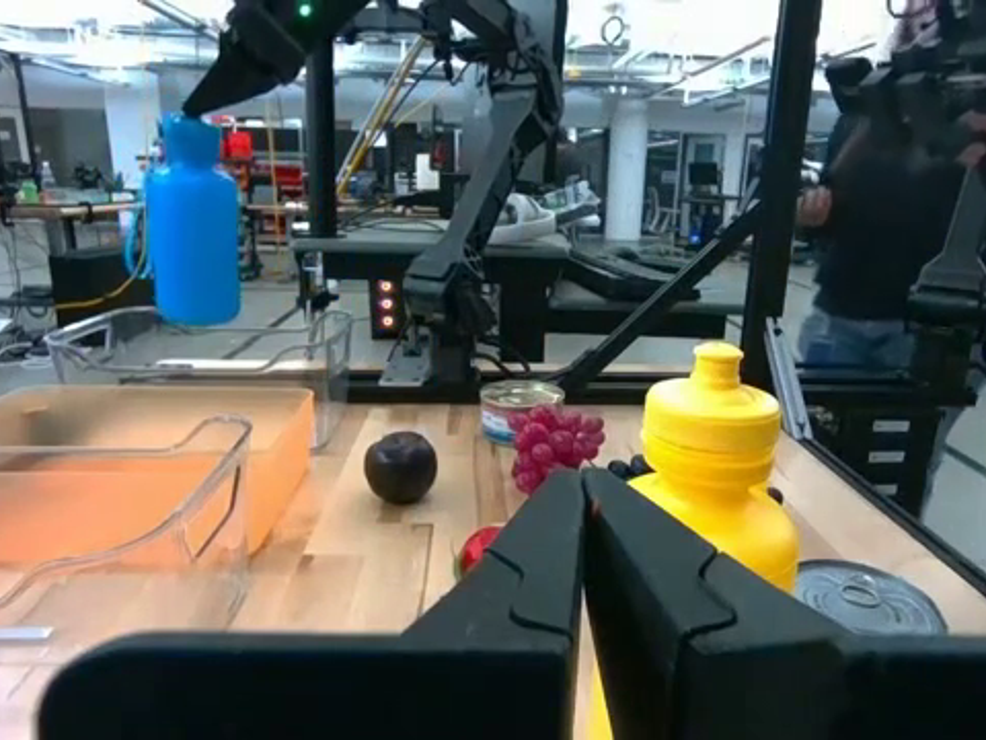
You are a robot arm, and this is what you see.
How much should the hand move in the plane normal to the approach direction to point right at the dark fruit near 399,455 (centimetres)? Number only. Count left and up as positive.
(10.7, -18.2)
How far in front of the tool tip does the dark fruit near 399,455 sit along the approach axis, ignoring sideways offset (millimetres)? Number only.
373
